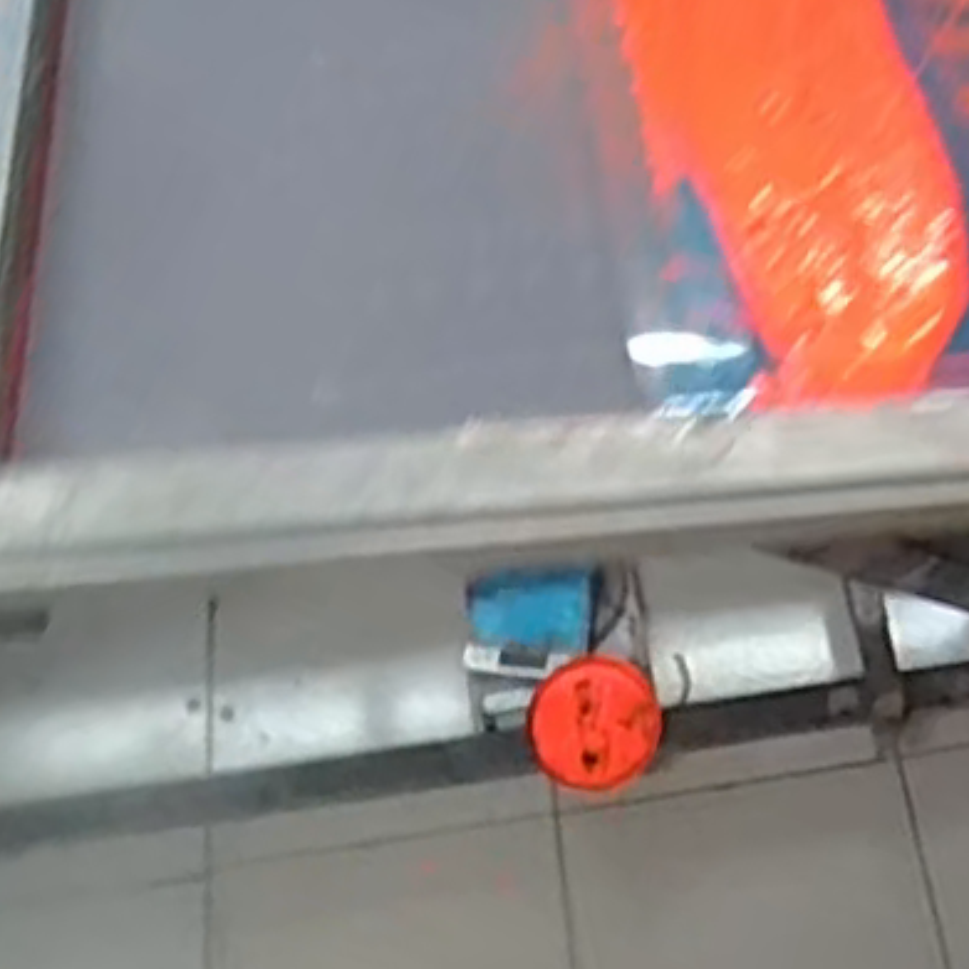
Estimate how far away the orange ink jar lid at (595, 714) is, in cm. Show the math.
Opposite edges: (594, 652), (594, 795)
Physical size ≈ 12.0 cm
Size in the image = 795 − 652 = 143 px
Focal length ≈ 1450 px
Distance = focal length × physical size / size in the image = 1450 × 12.0 / 143 = 121.7 cm
